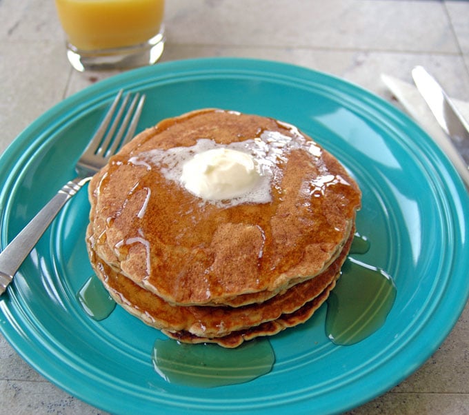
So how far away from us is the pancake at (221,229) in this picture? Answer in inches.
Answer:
16.1 in
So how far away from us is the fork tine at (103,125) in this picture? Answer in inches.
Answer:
19.5 in
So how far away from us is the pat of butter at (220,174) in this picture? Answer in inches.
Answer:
16.6 in
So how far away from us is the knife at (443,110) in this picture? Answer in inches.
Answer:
19.9 in
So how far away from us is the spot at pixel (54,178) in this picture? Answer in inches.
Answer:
18.6 in
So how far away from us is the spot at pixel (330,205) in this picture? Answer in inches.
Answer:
16.8 in
